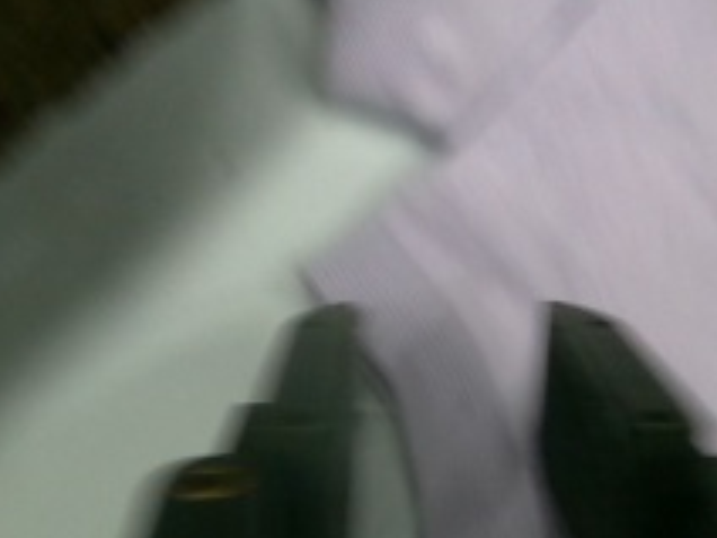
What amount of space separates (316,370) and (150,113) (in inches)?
2.77

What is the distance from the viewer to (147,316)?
0.119 m

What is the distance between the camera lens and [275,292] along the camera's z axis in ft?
0.402

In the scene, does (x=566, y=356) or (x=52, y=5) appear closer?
(x=566, y=356)

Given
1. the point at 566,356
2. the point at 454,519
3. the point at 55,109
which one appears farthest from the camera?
the point at 55,109

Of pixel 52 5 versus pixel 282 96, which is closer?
pixel 52 5

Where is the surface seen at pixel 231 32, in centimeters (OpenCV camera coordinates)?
(-2.3, -4.3, 13.8)

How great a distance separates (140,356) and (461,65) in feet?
0.258

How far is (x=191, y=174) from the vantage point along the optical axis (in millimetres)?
128

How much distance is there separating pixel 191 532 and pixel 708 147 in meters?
0.112

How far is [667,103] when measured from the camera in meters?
0.132

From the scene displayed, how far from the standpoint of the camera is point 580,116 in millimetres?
128

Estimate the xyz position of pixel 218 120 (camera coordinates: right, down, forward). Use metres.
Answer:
(-0.025, -0.026, 0.132)

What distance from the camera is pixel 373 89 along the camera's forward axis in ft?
0.451

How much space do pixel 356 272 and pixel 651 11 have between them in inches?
3.00

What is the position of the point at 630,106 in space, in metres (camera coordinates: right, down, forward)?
(0.048, -0.029, 0.130)

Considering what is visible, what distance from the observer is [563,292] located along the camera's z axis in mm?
111

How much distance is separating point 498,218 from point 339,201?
0.029m

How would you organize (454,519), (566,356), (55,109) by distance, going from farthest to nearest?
1. (55,109)
2. (454,519)
3. (566,356)

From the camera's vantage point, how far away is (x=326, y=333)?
8.9 centimetres

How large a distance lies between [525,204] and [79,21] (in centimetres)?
7.5

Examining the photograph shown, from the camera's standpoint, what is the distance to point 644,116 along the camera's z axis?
0.425 feet

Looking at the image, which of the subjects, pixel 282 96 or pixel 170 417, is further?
pixel 282 96
